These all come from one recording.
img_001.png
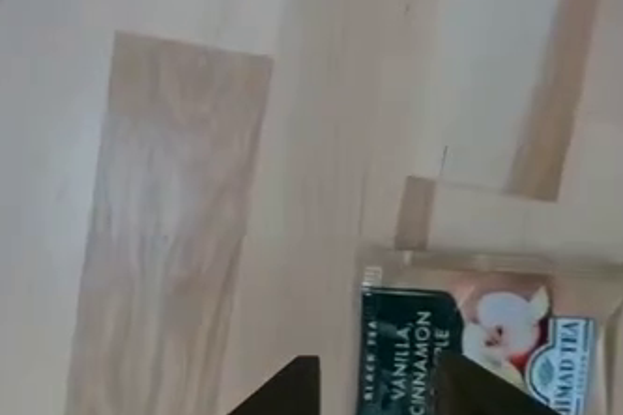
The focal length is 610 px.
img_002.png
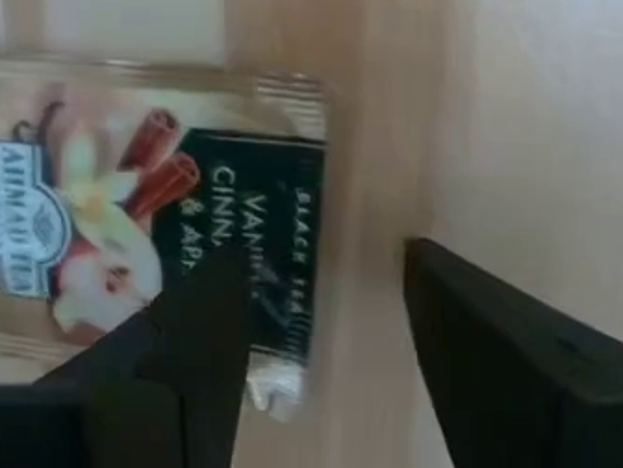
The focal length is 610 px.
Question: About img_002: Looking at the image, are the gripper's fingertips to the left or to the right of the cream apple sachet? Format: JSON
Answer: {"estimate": "right"}

